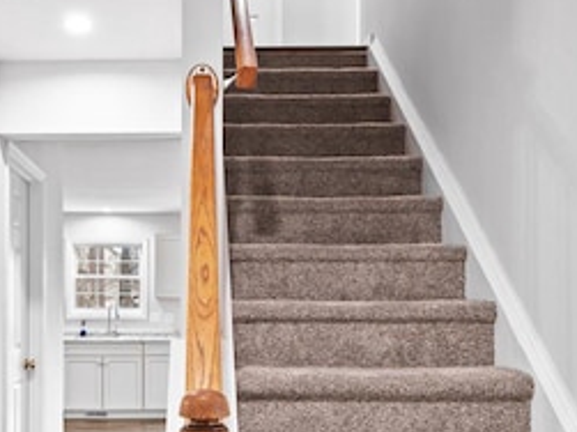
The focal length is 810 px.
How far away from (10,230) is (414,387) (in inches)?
107

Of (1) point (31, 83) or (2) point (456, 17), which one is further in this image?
(1) point (31, 83)

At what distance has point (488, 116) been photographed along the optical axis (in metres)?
2.69

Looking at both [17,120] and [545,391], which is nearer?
[545,391]

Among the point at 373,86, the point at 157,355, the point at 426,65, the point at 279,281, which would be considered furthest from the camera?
the point at 157,355

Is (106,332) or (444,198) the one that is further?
(106,332)

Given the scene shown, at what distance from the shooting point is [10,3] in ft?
10.5

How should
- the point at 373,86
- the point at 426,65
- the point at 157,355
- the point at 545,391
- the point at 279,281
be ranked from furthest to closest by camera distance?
1. the point at 157,355
2. the point at 373,86
3. the point at 426,65
4. the point at 279,281
5. the point at 545,391

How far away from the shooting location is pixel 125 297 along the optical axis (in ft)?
29.0

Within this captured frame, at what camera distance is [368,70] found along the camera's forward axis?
421 cm

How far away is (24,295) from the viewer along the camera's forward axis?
15.4 feet

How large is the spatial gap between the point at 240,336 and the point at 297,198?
79cm

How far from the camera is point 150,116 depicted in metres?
3.94

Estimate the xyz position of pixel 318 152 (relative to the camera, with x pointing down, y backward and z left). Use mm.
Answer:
(-259, -3530, -117)

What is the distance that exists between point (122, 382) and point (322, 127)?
5.27 metres

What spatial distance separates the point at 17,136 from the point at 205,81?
2.53 m

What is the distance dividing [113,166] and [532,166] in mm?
4628

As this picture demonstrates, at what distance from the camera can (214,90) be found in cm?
171

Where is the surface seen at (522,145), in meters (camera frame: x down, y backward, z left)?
(-0.19, -2.41, -0.65)

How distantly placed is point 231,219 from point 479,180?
2.84ft

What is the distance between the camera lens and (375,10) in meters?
4.61

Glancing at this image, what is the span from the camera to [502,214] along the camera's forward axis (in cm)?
255

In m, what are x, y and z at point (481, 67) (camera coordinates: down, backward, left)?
(-0.47, -2.78, -0.61)
